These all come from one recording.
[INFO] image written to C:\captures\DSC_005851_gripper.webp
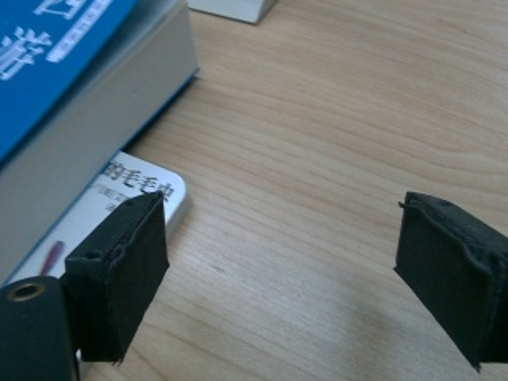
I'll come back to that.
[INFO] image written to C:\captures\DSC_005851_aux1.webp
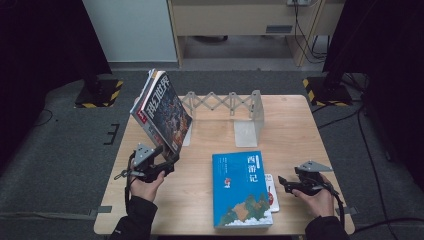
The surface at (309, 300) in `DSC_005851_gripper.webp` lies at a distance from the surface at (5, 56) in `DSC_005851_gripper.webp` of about 14.3 centimetres.
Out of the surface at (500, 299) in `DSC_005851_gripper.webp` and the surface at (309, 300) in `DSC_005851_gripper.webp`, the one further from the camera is the surface at (309, 300) in `DSC_005851_gripper.webp`.
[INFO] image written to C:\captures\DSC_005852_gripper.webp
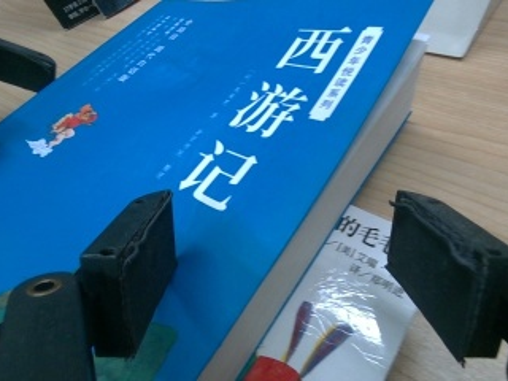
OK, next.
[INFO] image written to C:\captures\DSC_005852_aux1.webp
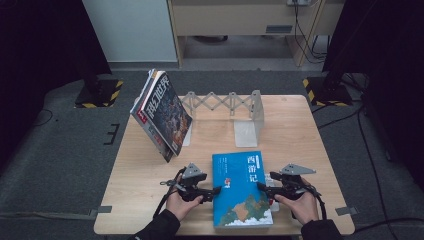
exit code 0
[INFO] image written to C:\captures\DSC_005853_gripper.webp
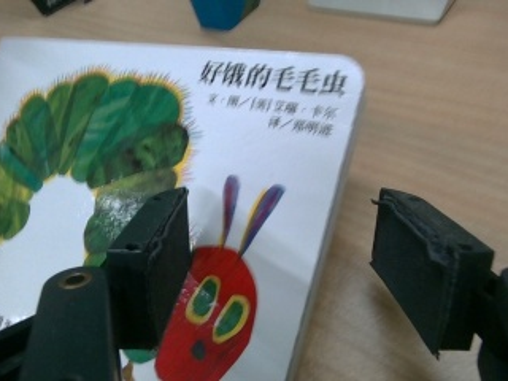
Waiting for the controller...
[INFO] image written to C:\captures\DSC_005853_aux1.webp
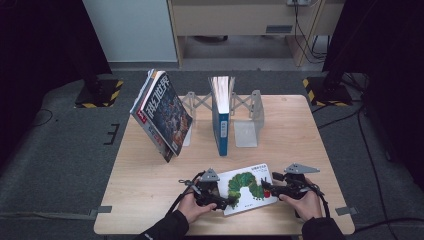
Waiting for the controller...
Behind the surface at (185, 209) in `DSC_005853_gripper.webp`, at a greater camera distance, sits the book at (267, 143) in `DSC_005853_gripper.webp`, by 2.3 centimetres.
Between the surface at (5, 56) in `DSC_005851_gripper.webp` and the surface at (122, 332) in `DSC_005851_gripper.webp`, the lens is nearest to the surface at (122, 332) in `DSC_005851_gripper.webp`.
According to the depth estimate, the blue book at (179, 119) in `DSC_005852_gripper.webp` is 13.4 centimetres from the camera.
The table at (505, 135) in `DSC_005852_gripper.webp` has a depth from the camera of 15.7 centimetres.
